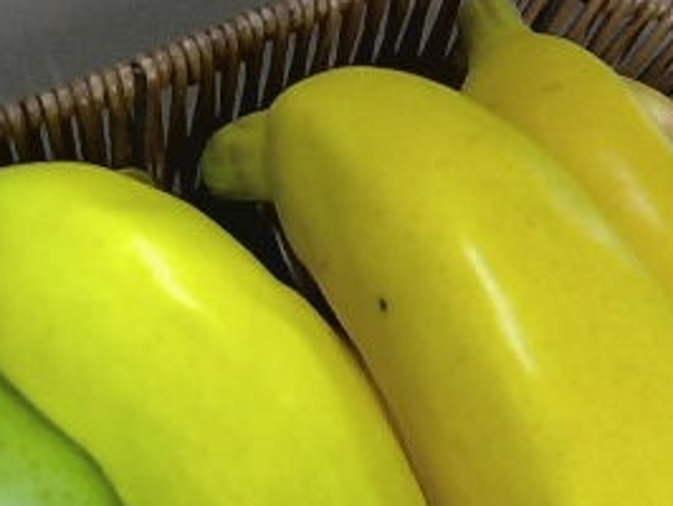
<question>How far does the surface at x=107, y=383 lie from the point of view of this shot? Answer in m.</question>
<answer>0.145 m.</answer>
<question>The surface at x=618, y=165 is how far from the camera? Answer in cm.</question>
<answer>19.0 cm.</answer>
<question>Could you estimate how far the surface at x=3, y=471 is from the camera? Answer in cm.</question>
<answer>14.6 cm.</answer>
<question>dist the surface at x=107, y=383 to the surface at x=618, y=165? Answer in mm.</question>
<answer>90 mm.</answer>
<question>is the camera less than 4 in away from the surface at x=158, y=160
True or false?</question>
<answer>False.</answer>
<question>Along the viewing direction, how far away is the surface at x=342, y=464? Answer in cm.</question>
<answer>14.4 cm.</answer>
